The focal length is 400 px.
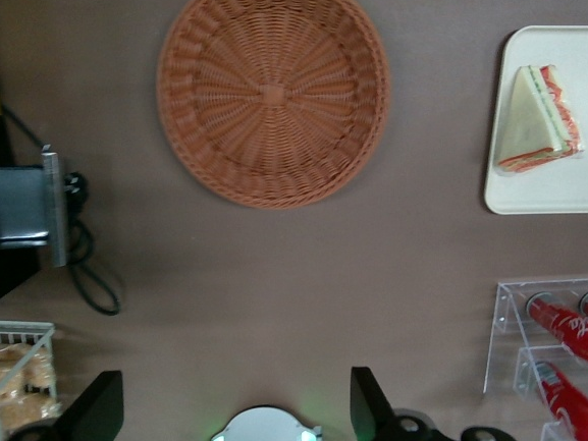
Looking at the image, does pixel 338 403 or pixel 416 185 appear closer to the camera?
pixel 416 185

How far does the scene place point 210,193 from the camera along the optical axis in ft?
1.918

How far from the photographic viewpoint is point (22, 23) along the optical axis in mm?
515

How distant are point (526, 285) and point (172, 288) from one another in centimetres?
57.4

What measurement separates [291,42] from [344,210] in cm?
24.8

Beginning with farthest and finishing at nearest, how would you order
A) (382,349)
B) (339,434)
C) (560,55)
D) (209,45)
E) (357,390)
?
1. (339,434)
2. (382,349)
3. (560,55)
4. (209,45)
5. (357,390)

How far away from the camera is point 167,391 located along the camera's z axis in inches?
26.67

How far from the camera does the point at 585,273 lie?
2.112ft

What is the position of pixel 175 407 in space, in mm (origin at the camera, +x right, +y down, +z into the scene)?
(-206, 326, 687)

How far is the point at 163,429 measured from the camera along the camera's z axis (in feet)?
2.293

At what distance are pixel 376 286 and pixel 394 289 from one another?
0.101 ft

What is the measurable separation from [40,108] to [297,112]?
356mm

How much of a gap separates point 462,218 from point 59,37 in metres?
0.626

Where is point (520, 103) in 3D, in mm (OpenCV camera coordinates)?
(315, -163, 544)

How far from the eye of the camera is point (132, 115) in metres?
0.550

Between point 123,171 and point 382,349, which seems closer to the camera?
point 123,171

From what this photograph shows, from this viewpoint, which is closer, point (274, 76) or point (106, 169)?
point (274, 76)

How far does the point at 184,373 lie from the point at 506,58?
2.274ft

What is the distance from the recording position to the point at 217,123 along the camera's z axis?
545mm

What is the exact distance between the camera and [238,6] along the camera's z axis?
1.621 ft

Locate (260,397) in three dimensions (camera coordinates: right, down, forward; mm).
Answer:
(-58, 308, 687)

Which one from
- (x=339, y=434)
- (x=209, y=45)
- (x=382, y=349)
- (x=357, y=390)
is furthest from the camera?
(x=339, y=434)

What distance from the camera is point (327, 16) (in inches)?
19.66
